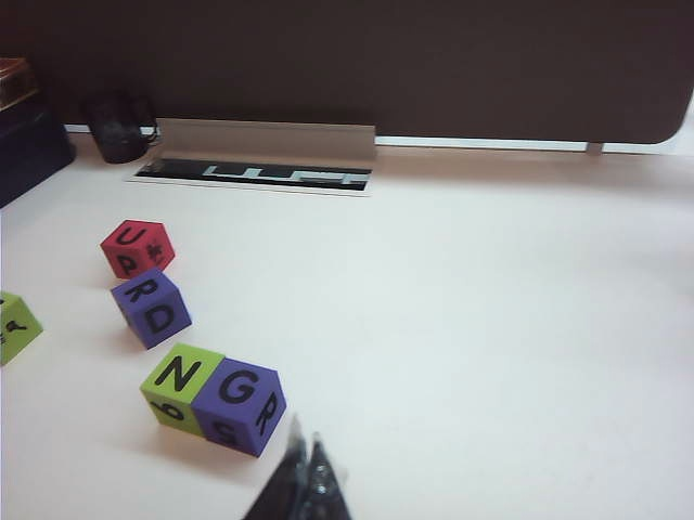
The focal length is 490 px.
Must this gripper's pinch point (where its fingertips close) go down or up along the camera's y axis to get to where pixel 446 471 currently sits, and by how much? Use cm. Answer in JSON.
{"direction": "down", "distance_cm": 12.5}

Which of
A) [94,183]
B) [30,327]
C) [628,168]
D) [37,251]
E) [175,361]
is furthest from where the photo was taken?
[94,183]

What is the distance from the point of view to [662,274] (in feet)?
1.709

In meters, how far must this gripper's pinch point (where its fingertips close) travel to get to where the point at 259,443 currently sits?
0.318

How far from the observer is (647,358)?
0.441 metres

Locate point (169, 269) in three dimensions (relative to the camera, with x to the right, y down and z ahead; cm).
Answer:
(-22.1, 1.3, 59.5)

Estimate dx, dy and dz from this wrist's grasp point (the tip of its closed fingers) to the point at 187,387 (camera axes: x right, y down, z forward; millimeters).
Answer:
(-123, 66, 298)

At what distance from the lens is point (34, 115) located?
77.2 cm

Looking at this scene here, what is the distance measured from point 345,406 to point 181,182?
0.487 m

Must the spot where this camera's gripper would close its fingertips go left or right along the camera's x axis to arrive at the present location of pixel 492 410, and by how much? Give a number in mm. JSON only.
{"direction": "right", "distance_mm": 125}

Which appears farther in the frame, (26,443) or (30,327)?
(30,327)

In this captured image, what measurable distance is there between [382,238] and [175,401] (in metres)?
0.313

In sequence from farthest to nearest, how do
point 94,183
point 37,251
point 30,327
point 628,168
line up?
1. point 94,183
2. point 628,168
3. point 37,251
4. point 30,327

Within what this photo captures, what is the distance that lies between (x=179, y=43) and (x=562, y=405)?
70.9 cm

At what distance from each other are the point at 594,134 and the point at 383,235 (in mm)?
354

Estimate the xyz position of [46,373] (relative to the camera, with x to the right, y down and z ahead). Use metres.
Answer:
(-0.299, 0.112, 0.482)

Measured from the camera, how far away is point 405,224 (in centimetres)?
62.7

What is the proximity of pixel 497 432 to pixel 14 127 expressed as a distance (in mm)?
790

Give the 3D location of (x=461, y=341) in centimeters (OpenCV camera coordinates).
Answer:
(10.3, 8.0, 47.2)

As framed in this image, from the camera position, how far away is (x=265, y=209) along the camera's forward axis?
2.232 feet

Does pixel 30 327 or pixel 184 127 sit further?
pixel 184 127

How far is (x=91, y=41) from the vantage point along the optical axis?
777mm

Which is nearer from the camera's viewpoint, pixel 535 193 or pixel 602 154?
pixel 535 193

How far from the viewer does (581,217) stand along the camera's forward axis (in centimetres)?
61.0

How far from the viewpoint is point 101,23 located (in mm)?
751

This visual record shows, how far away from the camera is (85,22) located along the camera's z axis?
75.6 cm

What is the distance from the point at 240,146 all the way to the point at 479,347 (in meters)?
0.531
